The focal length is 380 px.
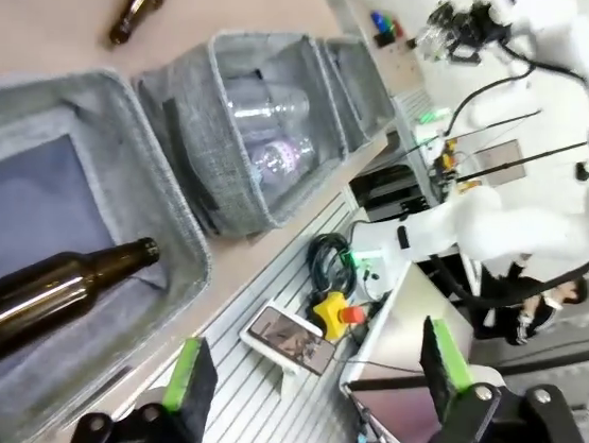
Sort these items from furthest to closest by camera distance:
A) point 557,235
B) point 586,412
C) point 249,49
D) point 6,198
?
1. point 586,412
2. point 557,235
3. point 249,49
4. point 6,198

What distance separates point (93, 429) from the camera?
0.276ft

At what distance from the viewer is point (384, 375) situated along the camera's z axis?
2.871 feet

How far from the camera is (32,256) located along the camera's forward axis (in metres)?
0.273

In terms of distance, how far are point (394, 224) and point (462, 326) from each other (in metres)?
0.550

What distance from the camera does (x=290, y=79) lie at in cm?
60.6

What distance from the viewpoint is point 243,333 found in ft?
2.061

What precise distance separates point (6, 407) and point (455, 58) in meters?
0.819

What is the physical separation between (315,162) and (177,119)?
277mm

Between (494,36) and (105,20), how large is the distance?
0.629m

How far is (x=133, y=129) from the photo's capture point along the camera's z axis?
12.57 inches

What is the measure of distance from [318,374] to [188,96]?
0.479m

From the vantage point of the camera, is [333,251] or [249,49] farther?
[333,251]

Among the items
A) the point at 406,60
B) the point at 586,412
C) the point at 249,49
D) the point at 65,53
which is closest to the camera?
the point at 65,53

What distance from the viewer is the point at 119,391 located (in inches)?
11.90

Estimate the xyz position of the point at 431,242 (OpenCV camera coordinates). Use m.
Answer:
(0.334, 0.050, 0.897)

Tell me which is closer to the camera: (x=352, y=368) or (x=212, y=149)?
(x=212, y=149)

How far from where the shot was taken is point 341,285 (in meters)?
0.914

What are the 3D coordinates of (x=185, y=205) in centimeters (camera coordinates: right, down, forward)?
(-9.7, -1.5, 33.4)

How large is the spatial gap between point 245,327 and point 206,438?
0.659 feet

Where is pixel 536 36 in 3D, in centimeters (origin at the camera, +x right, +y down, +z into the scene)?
(46.0, -35.9, 57.2)

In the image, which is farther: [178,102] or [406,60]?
[406,60]

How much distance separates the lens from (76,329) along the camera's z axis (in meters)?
0.287
